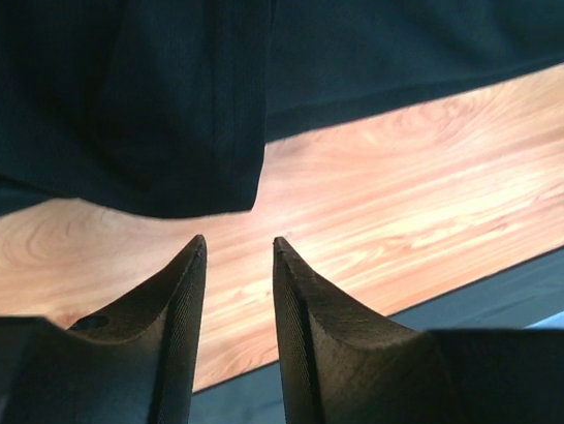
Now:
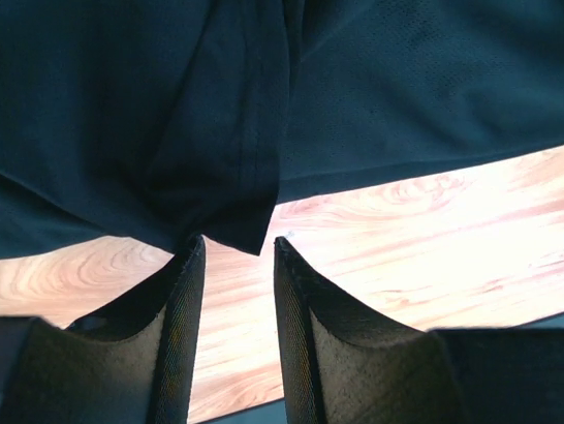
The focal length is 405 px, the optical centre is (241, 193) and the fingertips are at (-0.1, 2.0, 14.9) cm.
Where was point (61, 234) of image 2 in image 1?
out of view
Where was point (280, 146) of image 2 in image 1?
[263, 75]
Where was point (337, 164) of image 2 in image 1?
[331, 92]
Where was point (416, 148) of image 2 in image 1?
[425, 65]
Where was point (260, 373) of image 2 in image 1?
[255, 337]
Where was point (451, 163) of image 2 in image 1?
[464, 84]
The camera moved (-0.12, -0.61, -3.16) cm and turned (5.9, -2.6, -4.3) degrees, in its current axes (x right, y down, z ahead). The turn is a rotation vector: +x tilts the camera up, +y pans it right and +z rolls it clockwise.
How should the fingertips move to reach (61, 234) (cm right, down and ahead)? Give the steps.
In image 1: out of view, so can't triangulate
Depth by eye ≈ 15.4 cm
Right of the camera = (x - centre x) · depth / focal length = (61 - 241) · 15.4 / 405 = -6.8 cm
Down from the camera = (y - centre y) · depth / focal length = (234 - 193) · 15.4 / 405 = 1.6 cm
Offset = (right, down, depth) - fingertips = (-6.8, 1.6, 15.4) - (-0.1, 2.0, 14.9) = (-6.7, -0.4, 0.5) cm
Between the fingers? no
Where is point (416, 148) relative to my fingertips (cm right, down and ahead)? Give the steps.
In image 1: (425, 65)
Lens distortion: small
Corrected for the turn = (425, 65) rotated by (-5.9, 2.6, 4.3) degrees = (450, 122)
Disparity in x = 450 - 416 = 34 px
Pixels from centre = 450 - 241 = 209 px
Depth = (focal length · move right - pixels from centre · move ahead) / disparity = (405 · (-0.12) - 209 · (-3.16)) / 34 = (-48.6 - (-660.44)) / 34 = 611.84 / 34 = 18.0 cm
Right of the camera = (x - centre x) · depth / focal length = (416 - 241) · 18.0 / 405 = 7.8 cm
Down from the camera = (y - centre y) · depth / focal length = (148 - 193) · 18.0 / 405 = -2.0 cm
Offset = (right, down, depth) - fingertips = (7.8, -2.0, 18.0) - (-0.1, 2.0, 14.9) = (7.9, -4.0, 3.1) cm
Between the fingers? no
